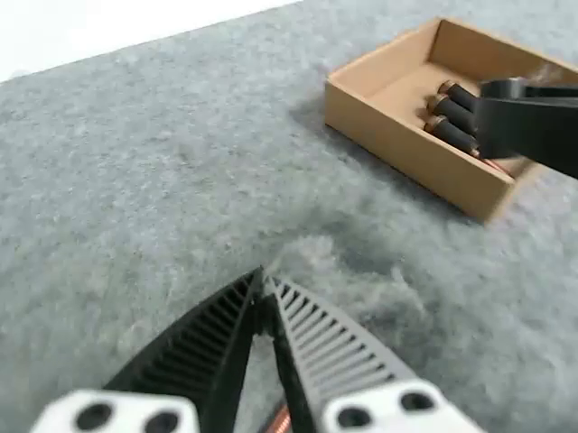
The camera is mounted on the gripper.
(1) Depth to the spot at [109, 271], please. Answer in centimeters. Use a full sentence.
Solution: The estimated depth of the spot at [109, 271] from the camera is 24.5 cm.
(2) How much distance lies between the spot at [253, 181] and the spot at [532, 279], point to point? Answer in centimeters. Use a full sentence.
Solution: Between the spot at [253, 181] and the spot at [532, 279], the distance is 18.0 cm.
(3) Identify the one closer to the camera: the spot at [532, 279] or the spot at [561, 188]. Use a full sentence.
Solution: Of the two, the spot at [532, 279] and the spot at [561, 188], the one nearest the camera is the spot at [532, 279].
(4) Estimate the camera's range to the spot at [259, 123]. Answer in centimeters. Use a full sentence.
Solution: The spot at [259, 123] appears at a camera distance of 32.7 cm.
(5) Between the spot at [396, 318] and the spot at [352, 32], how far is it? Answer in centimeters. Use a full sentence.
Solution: The real-world distance between the spot at [352, 32] and the spot at [396, 318] is approximately 30.9 cm.
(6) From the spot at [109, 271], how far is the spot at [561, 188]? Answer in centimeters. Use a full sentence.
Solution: The segment joining the spot at [109, 271] and the spot at [561, 188] has a length of 29.1 cm.
